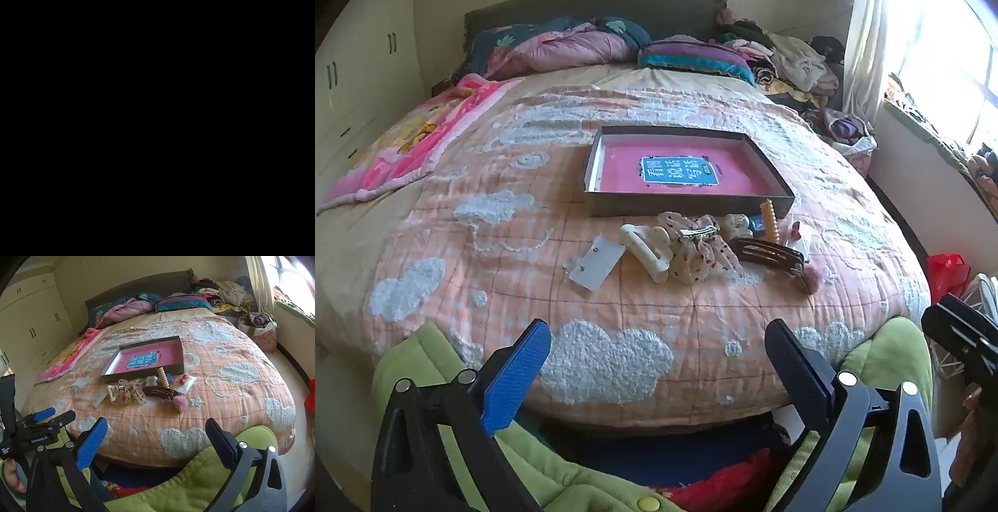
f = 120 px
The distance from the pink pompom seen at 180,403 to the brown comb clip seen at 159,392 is 7.9 centimeters.
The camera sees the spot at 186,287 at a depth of 152.0 centimeters.
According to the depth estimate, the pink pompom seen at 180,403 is 27.6 centimeters from the camera.
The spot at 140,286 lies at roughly 160.2 centimeters from the camera.
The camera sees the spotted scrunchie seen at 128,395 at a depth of 32.7 centimeters.
